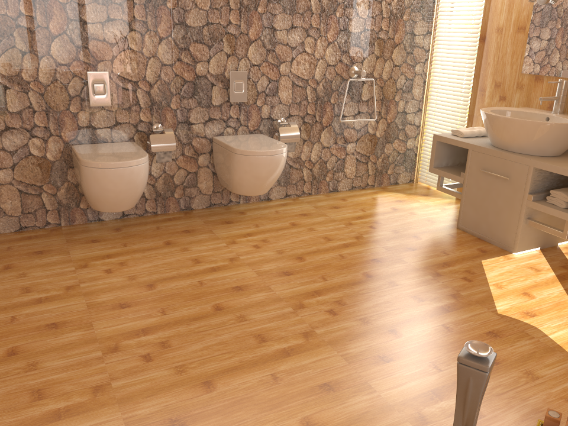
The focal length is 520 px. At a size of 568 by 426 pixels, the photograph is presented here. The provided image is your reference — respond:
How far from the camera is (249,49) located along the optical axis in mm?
3458

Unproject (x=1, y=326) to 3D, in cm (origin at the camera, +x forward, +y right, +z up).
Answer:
(219, -117, -47)

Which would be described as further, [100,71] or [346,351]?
[100,71]

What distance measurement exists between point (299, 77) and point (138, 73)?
1109mm

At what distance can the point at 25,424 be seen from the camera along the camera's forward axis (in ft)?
5.43

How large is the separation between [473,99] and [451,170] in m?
0.66

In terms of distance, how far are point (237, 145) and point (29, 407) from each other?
1.95 meters

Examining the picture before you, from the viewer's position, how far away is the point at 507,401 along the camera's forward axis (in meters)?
1.82

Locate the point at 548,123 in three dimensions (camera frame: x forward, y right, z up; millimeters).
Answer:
(2839, 1438, 487)

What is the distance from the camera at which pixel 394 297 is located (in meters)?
2.52

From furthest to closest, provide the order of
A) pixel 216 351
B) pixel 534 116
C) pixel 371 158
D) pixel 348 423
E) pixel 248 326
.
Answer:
pixel 371 158
pixel 534 116
pixel 248 326
pixel 216 351
pixel 348 423

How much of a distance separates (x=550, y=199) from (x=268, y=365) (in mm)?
1904

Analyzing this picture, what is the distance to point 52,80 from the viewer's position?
299 cm

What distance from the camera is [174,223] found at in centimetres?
339

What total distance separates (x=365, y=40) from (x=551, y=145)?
5.11 ft

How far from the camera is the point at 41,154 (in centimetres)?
308

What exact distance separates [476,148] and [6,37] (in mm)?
2756

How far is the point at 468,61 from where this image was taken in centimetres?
404

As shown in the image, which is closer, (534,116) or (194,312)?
(194,312)

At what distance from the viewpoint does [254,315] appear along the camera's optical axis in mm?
2334

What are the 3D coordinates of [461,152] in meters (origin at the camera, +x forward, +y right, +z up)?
(3.69, 1.25, 0.42)

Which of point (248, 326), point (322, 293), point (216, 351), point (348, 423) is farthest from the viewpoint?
point (322, 293)

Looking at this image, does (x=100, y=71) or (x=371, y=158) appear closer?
(x=100, y=71)
